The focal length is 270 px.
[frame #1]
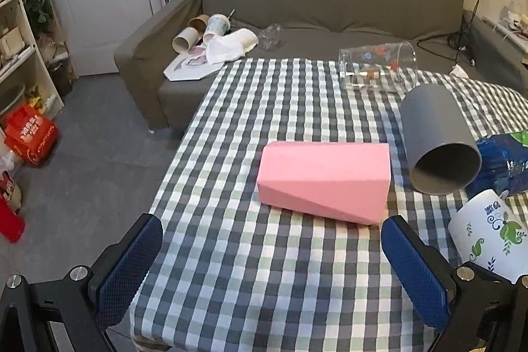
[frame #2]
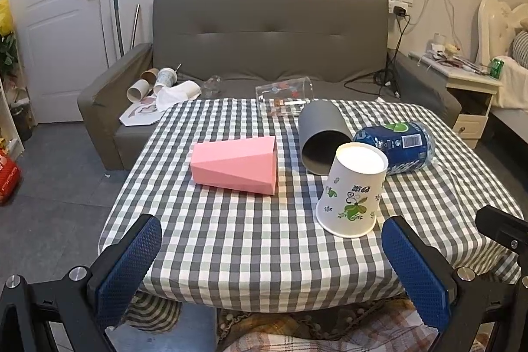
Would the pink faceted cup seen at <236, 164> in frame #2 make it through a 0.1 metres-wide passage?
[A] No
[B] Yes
[B] Yes

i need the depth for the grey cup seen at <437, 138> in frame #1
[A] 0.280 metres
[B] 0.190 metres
[B] 0.190 metres

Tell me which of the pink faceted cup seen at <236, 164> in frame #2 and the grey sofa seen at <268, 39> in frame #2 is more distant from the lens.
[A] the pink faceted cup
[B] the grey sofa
[B] the grey sofa

